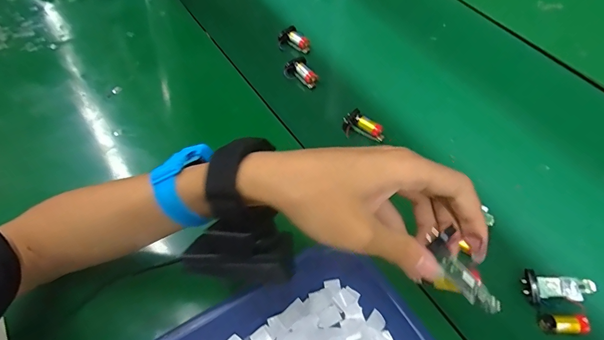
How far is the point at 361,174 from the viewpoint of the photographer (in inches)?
8.38

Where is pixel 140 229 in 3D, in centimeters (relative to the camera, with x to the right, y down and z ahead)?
(-12.6, 4.7, 29.2)

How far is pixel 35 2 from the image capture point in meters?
0.635

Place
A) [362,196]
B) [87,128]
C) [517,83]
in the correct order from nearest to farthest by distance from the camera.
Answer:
[362,196], [87,128], [517,83]

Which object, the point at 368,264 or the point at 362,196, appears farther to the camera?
the point at 368,264

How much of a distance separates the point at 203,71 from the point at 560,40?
608mm

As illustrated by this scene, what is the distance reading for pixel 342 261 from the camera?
367mm

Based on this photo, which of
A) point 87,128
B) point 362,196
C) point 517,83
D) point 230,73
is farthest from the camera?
point 230,73

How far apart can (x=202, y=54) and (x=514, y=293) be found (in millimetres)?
630

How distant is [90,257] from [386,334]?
0.844ft

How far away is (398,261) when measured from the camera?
23.1cm

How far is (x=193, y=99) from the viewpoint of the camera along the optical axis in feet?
2.480

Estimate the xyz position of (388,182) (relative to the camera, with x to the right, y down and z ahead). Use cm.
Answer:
(4.9, 0.7, 21.3)

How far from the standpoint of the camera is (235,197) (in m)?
0.227

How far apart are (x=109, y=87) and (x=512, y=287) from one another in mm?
548

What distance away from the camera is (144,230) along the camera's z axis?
0.962 ft

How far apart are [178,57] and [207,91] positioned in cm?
8.9

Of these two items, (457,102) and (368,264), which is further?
(457,102)

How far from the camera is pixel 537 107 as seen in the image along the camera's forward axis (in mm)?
526

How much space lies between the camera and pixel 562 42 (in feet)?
1.834

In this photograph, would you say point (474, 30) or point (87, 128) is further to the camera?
point (474, 30)

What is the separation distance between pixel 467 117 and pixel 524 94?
0.081m

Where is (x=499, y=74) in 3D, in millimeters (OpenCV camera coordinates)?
(291, -141, 551)
